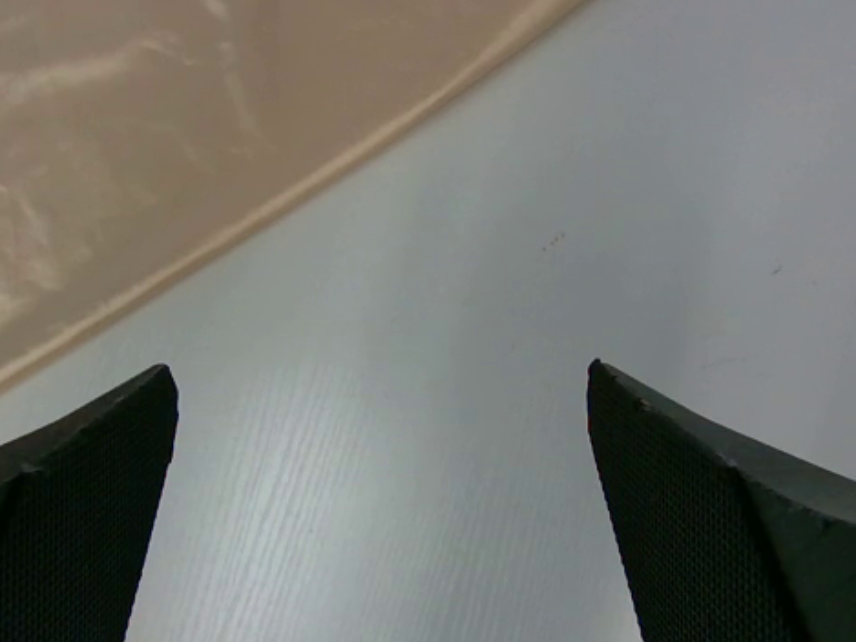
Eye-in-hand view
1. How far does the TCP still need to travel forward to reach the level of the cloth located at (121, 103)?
approx. 305 millimetres
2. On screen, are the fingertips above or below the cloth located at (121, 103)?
below
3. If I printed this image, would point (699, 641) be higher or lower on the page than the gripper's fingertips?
lower
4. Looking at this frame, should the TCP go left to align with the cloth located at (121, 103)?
yes
